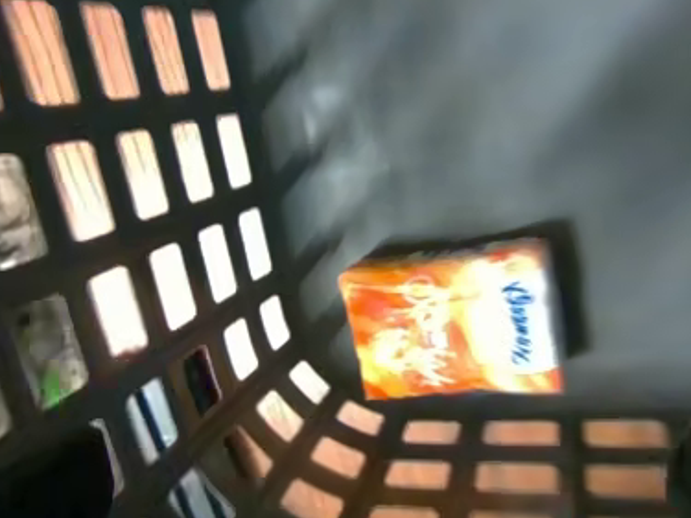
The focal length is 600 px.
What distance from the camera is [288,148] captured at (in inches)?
9.27

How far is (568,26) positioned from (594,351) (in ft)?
0.38

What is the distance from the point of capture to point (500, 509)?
18.5cm

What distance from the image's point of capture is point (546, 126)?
204mm

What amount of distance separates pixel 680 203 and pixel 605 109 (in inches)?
1.63

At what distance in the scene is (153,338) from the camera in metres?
0.18

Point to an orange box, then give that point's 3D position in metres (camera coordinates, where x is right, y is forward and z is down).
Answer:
(450, 316), at (0.037, 0.207, 0.020)

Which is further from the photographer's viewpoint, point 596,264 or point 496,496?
point 596,264

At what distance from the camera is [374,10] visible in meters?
0.21

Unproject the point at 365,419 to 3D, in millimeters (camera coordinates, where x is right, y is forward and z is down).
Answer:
(8, 236, 63)

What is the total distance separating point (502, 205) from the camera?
0.712 ft

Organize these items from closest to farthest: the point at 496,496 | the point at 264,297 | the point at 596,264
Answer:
the point at 496,496, the point at 596,264, the point at 264,297

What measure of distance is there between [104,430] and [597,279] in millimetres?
168

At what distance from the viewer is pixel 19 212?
146 mm

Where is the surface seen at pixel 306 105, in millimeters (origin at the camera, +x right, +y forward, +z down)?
(-14, 230, -59)

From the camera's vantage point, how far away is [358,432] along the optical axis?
230mm

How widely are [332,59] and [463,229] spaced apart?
0.08m

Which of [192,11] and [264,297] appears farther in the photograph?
[264,297]
